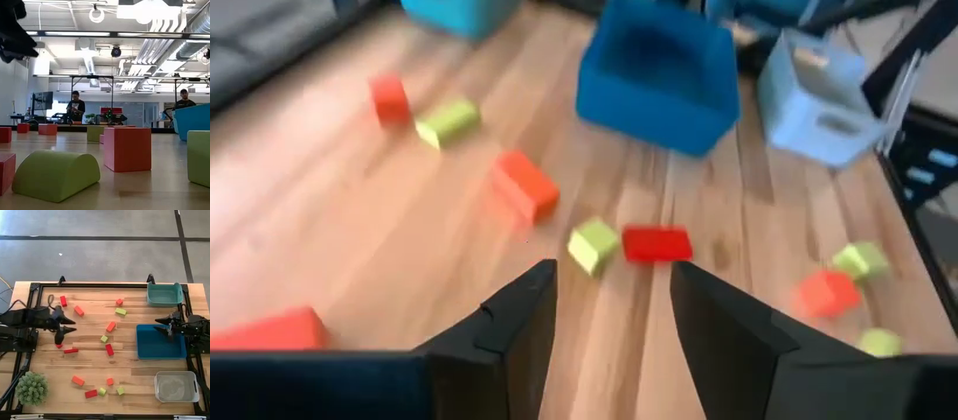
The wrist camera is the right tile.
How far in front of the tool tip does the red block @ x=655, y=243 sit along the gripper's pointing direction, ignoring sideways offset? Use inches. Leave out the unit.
8.4
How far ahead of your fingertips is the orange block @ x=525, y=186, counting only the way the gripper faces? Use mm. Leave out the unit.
214
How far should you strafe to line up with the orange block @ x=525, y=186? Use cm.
left by 6.3
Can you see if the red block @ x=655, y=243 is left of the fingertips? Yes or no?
no
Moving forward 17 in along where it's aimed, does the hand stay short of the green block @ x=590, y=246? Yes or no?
no
